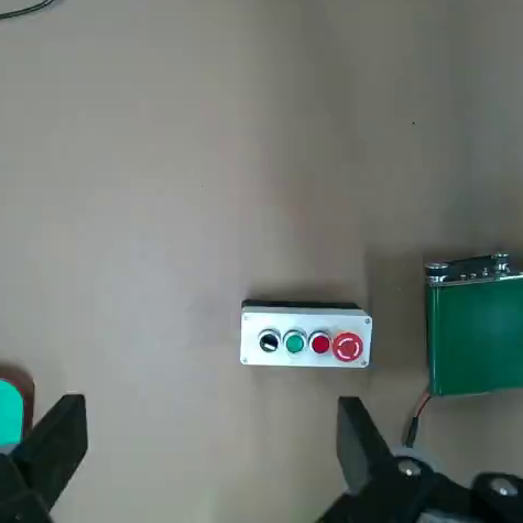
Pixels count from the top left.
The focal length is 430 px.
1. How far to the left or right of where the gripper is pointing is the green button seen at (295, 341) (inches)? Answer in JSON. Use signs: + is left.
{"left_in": -3.0}
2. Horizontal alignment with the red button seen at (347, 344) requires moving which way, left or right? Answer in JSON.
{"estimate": "right"}
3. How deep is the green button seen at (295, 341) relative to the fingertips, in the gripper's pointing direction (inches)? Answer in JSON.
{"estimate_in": 15.1}
